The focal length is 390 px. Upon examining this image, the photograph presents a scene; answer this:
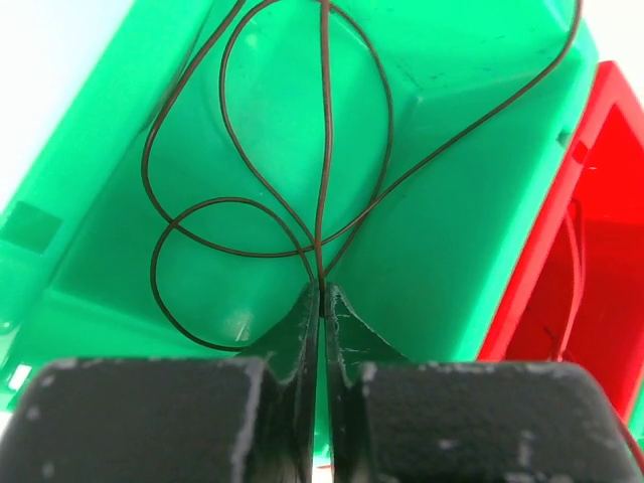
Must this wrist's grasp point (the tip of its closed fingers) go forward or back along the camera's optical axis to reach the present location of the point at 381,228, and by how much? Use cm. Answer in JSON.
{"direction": "forward", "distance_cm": 2.5}

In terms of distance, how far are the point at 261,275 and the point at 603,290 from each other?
0.181 metres

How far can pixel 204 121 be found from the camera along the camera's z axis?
0.143 meters

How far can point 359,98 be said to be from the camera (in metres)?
0.174

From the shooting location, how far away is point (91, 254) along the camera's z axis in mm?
132

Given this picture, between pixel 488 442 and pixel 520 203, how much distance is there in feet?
0.359

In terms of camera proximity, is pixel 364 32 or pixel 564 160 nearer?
pixel 564 160

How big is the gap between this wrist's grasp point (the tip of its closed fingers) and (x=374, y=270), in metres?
0.029

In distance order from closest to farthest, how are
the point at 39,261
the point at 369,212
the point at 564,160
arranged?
the point at 39,261 < the point at 564,160 < the point at 369,212

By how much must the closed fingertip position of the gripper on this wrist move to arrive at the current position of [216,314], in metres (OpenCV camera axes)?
(-0.042, 0.010, 0.009)

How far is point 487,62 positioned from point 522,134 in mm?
34

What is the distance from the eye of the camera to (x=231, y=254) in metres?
0.155

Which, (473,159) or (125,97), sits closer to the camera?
(125,97)

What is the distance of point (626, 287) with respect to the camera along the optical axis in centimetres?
20.1

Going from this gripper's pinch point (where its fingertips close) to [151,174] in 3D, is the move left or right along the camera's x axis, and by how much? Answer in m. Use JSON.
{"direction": "left", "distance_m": 0.059}

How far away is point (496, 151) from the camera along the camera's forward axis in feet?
0.459

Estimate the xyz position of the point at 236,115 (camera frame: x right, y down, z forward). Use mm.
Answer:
(-34, -49, 149)

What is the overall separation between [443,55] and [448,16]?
0.020 meters

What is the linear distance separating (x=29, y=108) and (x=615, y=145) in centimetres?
21.2

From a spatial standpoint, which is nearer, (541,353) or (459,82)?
(459,82)

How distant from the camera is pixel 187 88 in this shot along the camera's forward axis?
0.453ft

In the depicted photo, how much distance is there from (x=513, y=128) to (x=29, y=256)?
14.7 centimetres

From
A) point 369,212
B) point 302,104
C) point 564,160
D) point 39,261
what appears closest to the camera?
point 39,261

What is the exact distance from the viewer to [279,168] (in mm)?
161

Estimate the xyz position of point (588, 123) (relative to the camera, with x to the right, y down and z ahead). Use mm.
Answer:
(89, -41, 132)

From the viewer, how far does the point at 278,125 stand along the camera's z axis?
0.157 m

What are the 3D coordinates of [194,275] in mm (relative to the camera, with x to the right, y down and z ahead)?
(-50, 12, 151)
